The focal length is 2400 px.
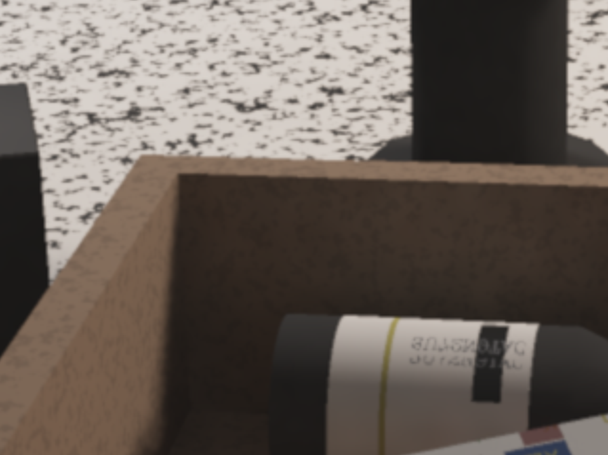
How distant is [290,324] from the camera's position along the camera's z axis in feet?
2.037

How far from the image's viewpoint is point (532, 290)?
0.649 meters

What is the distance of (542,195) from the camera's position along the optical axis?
0.638 m

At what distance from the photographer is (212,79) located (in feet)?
3.175

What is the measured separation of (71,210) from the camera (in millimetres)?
837

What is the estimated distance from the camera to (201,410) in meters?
0.680

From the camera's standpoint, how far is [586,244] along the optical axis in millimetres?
641
